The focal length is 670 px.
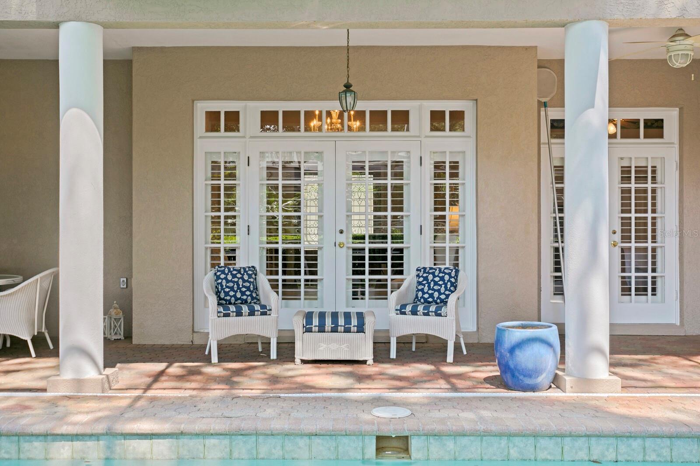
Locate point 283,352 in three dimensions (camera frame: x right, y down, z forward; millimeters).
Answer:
(-655, 1183, 6672)

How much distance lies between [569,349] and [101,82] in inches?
161

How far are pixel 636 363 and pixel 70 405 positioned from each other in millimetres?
4694

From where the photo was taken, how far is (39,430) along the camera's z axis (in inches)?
160

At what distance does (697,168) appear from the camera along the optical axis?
7.72m

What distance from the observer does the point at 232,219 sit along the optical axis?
24.1 feet

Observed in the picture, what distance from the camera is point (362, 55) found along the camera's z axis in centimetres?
718

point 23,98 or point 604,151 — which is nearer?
point 604,151

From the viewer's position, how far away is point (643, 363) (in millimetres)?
6023

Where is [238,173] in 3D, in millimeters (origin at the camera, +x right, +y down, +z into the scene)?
(-1214, -651, 7359)

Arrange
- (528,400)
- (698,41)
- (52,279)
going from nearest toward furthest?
(528,400)
(698,41)
(52,279)

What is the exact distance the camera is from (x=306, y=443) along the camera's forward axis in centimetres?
405

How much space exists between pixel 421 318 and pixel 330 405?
6.39 feet

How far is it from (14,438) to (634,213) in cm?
666

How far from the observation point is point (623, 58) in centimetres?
755

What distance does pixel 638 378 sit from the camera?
541cm

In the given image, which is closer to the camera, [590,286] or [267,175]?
[590,286]

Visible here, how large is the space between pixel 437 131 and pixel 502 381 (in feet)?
9.97

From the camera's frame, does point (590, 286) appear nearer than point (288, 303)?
Yes

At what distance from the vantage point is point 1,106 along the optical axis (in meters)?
7.61

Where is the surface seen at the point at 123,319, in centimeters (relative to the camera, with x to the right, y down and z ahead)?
(-253, 97, 754)

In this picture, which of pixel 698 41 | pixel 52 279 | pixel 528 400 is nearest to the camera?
pixel 528 400

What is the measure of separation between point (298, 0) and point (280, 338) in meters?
3.68
